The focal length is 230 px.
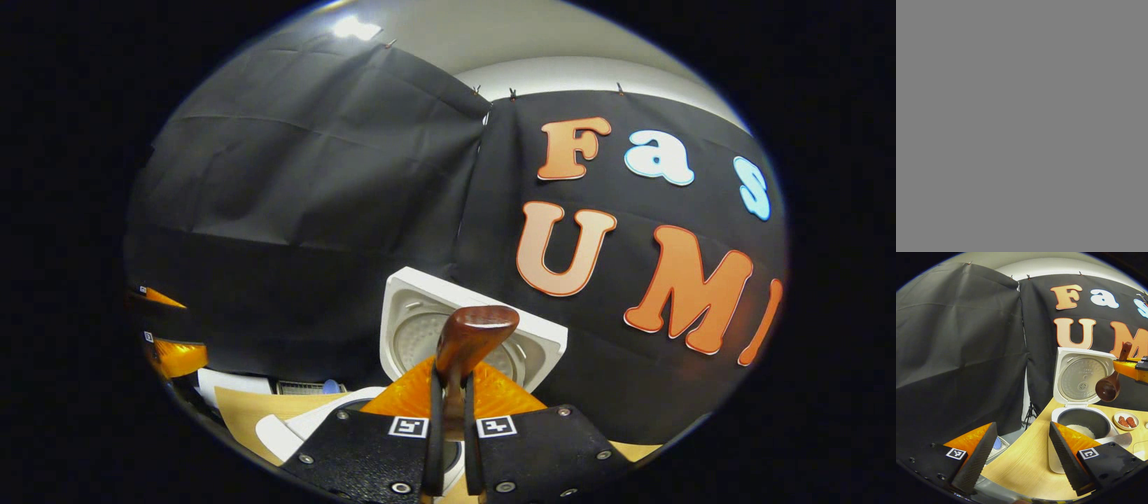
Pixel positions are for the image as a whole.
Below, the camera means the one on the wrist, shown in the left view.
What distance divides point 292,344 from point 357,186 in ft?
2.50

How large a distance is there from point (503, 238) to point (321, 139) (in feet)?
2.44

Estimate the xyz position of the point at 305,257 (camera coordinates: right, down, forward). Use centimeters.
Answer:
(-54.3, 0.4, 71.5)

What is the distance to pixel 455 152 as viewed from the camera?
0.92 m

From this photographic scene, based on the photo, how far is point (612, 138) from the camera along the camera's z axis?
478 mm

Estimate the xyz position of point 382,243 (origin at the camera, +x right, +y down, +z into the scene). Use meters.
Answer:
(-0.287, -0.062, 0.908)

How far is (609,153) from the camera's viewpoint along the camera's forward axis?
0.49m

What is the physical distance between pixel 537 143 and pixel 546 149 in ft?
0.16

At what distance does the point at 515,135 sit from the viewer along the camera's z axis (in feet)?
2.46

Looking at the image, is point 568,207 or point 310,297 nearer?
point 568,207

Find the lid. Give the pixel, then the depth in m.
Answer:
[419, 329], 0.291 m

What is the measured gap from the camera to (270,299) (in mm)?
601

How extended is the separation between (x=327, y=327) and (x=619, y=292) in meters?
1.08

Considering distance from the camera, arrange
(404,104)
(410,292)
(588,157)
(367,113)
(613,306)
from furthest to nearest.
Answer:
(404,104), (367,113), (588,157), (613,306), (410,292)

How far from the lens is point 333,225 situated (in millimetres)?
743

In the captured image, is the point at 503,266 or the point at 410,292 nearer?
the point at 410,292

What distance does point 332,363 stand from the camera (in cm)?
87.9

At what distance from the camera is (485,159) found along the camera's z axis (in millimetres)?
823
